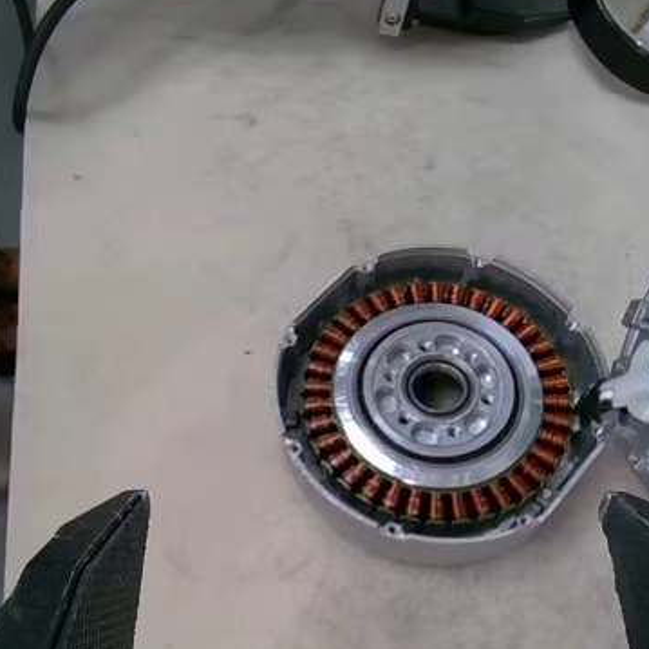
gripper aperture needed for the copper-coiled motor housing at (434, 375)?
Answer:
~8.8 cm
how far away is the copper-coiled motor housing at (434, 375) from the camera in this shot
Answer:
~20.4 cm
